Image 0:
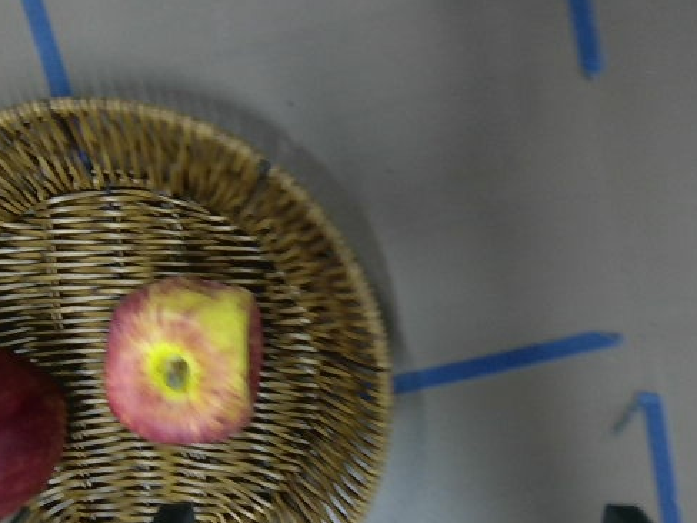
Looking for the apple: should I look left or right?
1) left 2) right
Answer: 1
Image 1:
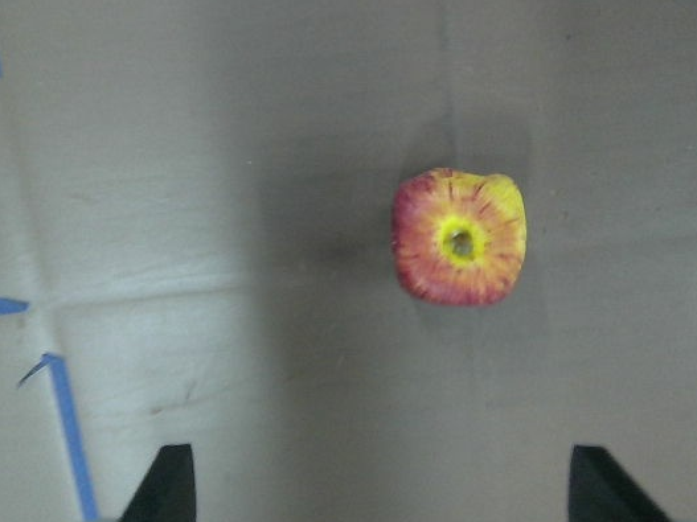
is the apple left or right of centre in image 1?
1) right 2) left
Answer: 1
